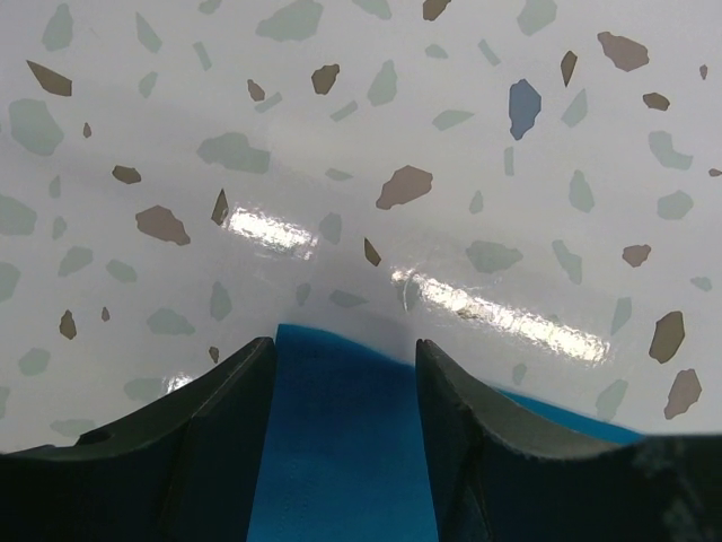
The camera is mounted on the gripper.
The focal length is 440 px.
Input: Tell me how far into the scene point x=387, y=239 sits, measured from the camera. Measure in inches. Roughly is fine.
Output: about 6 in
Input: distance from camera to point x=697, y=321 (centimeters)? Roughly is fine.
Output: about 17 cm
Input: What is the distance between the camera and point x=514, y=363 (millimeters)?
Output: about 165 mm
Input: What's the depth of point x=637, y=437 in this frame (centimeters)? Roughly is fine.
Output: about 17 cm
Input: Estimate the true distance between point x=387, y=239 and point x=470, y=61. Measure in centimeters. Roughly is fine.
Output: about 7 cm
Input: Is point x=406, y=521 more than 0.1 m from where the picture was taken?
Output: yes
